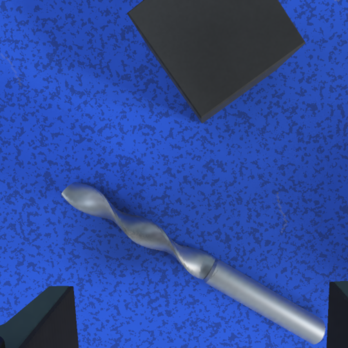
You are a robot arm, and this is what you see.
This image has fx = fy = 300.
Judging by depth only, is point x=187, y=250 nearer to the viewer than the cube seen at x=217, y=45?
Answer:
no
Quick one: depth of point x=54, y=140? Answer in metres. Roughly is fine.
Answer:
0.12
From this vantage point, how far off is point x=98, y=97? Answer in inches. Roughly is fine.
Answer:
5
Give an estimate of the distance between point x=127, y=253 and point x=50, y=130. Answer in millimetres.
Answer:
57
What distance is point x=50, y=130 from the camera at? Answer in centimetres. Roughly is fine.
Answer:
12
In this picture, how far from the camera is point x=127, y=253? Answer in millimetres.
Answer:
123
